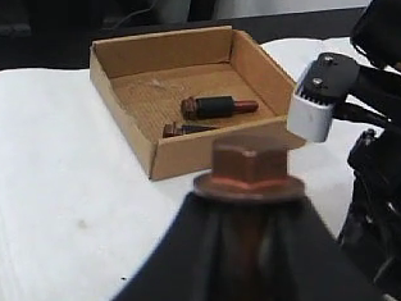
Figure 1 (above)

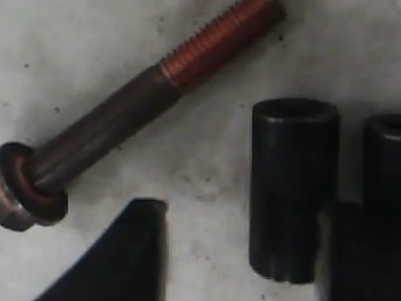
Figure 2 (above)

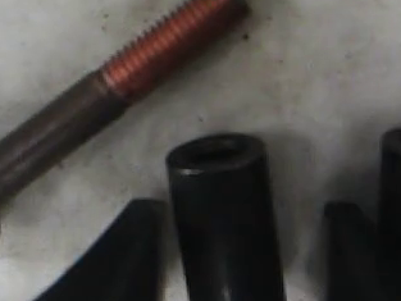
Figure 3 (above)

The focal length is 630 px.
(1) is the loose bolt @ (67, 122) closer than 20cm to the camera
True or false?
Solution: true
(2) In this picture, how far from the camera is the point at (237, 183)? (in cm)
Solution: 10.5cm
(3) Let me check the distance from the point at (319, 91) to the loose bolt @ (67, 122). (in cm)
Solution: 4.5cm
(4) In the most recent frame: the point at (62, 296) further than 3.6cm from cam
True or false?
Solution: true
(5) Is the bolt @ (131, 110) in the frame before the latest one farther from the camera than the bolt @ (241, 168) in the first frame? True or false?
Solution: true
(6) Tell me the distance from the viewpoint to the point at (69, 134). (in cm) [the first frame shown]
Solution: 53.1cm
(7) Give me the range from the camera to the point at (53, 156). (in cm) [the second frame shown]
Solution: 13.7cm
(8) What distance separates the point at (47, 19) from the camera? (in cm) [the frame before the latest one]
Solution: 13.9cm
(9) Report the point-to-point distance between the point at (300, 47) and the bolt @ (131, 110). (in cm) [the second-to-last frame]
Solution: 3.8cm
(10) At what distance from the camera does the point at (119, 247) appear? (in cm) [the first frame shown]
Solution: 44.8cm
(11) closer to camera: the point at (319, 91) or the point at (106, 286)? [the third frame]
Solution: the point at (106, 286)
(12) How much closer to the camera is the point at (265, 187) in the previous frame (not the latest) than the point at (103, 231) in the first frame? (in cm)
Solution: 32.9cm
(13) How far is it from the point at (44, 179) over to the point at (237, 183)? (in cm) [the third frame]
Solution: 4.3cm
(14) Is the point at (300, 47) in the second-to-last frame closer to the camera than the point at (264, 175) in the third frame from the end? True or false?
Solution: false
